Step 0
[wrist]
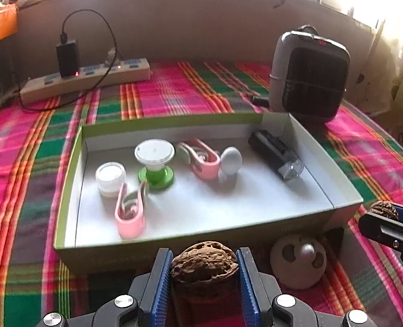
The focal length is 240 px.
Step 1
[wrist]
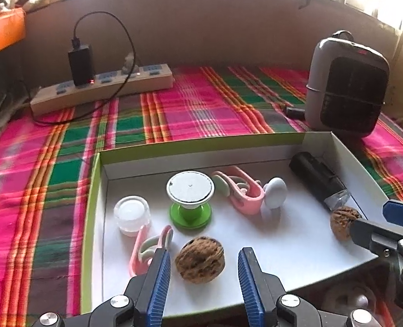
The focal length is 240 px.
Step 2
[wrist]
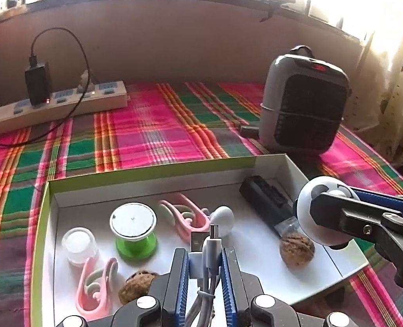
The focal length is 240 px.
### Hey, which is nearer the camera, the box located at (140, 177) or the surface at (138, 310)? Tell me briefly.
Looks like the surface at (138, 310).

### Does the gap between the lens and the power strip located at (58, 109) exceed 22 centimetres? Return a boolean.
True

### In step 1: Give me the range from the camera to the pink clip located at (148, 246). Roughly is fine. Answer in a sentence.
The camera is 15 centimetres from the pink clip located at (148, 246).

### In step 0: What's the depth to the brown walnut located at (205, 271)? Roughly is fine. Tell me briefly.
10 centimetres, roughly.

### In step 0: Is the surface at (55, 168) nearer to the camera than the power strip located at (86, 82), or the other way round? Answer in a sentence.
The surface at (55, 168) is in front.

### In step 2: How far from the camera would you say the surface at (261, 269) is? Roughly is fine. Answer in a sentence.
The camera is 18 centimetres from the surface at (261, 269).

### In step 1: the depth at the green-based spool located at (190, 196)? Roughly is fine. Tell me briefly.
Looks like 16 centimetres.

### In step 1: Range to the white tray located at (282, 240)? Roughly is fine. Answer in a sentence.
That's 17 centimetres.

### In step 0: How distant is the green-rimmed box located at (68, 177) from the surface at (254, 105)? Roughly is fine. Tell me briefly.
30 centimetres

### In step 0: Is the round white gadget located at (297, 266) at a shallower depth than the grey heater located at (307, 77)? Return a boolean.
True

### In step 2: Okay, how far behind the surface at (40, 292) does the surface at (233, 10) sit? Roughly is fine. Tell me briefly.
Roughly 36 centimetres.

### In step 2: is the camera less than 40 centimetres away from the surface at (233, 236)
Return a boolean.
True

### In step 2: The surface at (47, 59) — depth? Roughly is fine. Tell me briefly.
41 centimetres.

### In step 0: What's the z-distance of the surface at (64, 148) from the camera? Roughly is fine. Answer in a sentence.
It's about 25 centimetres away.

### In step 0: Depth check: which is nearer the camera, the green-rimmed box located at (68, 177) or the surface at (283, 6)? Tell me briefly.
Looks like the green-rimmed box located at (68, 177).

